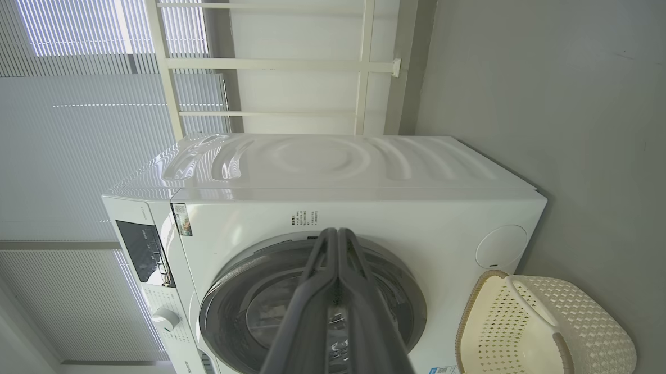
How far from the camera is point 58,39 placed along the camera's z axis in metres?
1.008

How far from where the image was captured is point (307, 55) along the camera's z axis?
3.665 feet

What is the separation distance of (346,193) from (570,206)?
38.6cm

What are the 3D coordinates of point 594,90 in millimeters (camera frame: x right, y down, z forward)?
(411, -153, 424)

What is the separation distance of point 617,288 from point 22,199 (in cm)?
212.2

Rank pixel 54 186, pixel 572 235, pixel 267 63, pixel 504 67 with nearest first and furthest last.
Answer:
pixel 572 235 → pixel 504 67 → pixel 267 63 → pixel 54 186

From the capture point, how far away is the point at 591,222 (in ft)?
1.413

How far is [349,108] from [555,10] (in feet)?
2.537

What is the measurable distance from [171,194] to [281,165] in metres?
0.210

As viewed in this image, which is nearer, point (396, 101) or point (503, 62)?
point (503, 62)

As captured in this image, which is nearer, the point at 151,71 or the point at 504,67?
the point at 504,67

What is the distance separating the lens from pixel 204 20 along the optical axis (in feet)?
3.371

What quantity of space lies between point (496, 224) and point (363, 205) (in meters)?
0.251

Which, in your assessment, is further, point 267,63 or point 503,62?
point 267,63

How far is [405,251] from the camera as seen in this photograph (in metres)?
0.519

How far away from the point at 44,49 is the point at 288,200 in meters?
1.333

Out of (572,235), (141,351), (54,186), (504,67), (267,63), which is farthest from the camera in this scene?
(141,351)

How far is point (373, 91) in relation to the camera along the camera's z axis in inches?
47.05

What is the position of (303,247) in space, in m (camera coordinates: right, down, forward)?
(-0.049, 0.101, 0.456)

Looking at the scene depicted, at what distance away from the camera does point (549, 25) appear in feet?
1.663

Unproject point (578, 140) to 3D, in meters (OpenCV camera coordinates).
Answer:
(0.409, -0.078, 0.455)

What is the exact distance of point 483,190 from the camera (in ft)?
1.665

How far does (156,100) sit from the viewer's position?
113.5 cm
